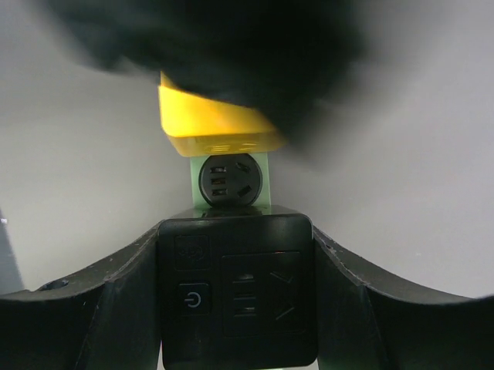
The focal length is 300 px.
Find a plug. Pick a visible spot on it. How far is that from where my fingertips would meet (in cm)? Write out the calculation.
Where the fingertips would meet: at (239, 228), depth ≈ 14.9 cm
Plug: at (230, 179), depth ≈ 16.8 cm
Ahead = object depth - fingertip depth = 16.8 - 14.9 = 1.9 cm
Right of the fingertips ≈ -0.5 cm
Down from the fingertips ≈ -2.5 cm
Straight-line distance = sqrt(ahead^2 + right^2 + down^2) = sqrt(1.9^2 + (-0.5)^2 + (-2.5)^2) = 3.2 cm
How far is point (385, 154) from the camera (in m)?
0.231
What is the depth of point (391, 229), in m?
0.234
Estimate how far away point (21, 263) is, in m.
0.182
